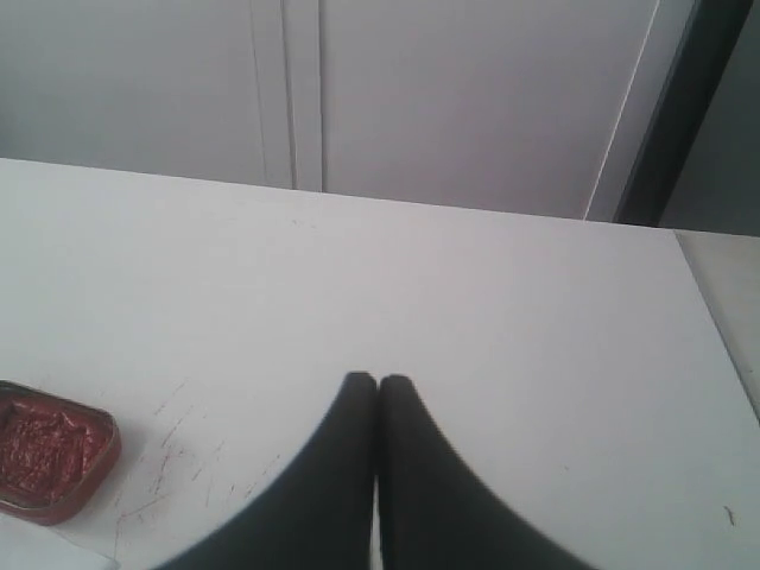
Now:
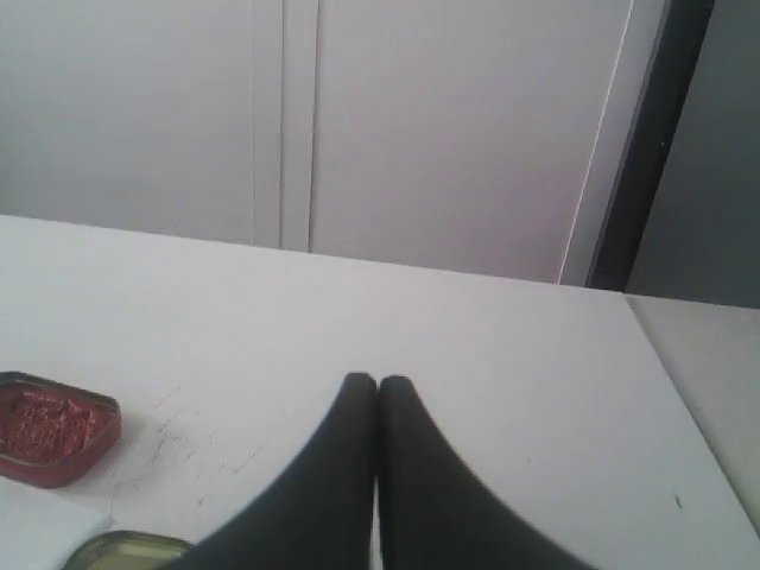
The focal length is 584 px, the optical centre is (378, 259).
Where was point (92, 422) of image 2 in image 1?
[88, 440]
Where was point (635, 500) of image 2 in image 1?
[683, 517]
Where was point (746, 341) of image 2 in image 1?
out of view
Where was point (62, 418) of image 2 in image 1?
[57, 435]
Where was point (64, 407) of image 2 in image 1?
[59, 421]
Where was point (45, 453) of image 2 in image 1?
[41, 483]
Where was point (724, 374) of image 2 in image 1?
out of view
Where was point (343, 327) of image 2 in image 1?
[358, 296]
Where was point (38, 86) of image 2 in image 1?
out of view
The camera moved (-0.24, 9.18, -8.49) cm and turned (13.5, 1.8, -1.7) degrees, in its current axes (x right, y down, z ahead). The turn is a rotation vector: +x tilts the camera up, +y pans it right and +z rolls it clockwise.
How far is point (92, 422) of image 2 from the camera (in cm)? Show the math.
Same point in image 1: (88, 440)
Lens distortion: small
Without the rotation = (88, 440) rotated by (-13.5, -1.8, 1.7) degrees = (23, 600)
Shift in y = 600 − 422 = 178 px
Pixels from centre = 600 − 259 = 341 px
Depth = (focal length × move down − pixels from centre × move ahead) ÷ shift = (584 × 9.18 − 341 × (-8.49)) ÷ 178 = (5361.12 − (-2895.09)) ÷ 178 = 8256.21 ÷ 178 = 46.4 cm
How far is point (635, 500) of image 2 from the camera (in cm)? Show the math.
Same point in image 1: (683, 517)
Lens distortion: small
Without the rotation = (683, 517) rotated by (-13.5, -1.8, 1.7) degrees = (693, 708)
Shift in y = 708 − 500 = 208 px
Pixels from centre = 708 − 259 = 449 px
Depth = (focal length × move down − pixels from centre × move ahead) ÷ shift = (584 × 9.18 − 449 × (-8.49)) ÷ 208 = (5361.12 − (-3812.01)) ÷ 208 = 9173.13 ÷ 208 = 44.1 cm
